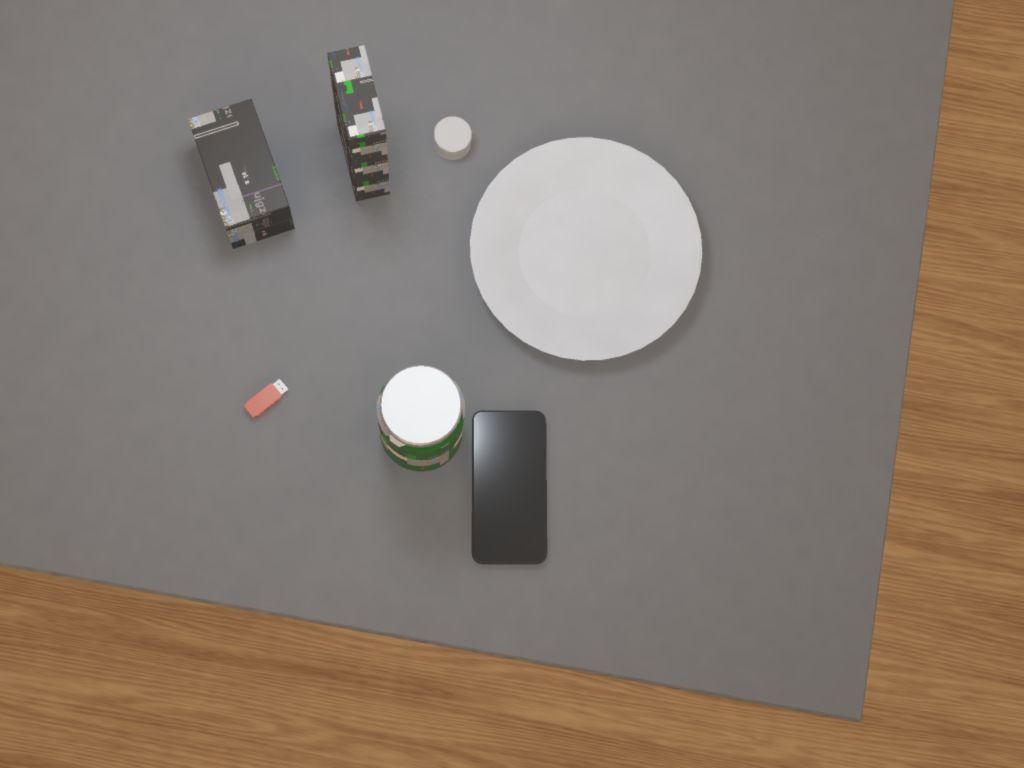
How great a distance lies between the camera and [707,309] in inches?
73.51

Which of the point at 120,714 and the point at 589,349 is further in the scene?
the point at 120,714

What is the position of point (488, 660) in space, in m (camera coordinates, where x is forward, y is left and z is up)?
(2.424, 0.032, -0.381)

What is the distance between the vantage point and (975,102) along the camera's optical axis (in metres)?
2.641

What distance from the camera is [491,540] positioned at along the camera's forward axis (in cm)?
179.4

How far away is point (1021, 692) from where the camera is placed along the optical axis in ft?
8.033

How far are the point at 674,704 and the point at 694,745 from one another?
61 mm

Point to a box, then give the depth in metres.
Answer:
[242, 173], 1.796 metres

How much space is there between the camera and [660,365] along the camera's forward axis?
1851 mm

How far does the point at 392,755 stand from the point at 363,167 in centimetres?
94.7

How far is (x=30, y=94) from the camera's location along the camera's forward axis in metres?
1.885

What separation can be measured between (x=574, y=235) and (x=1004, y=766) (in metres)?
1.071

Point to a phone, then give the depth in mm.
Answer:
(509, 487), 1807 mm

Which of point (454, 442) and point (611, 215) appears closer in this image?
point (454, 442)

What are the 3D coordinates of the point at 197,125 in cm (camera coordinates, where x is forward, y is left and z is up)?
(180.5, 32.3, 26.5)

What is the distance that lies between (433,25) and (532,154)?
0.190 metres

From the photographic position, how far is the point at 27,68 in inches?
74.47

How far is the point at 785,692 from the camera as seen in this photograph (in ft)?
5.845

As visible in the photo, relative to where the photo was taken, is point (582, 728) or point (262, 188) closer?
point (262, 188)
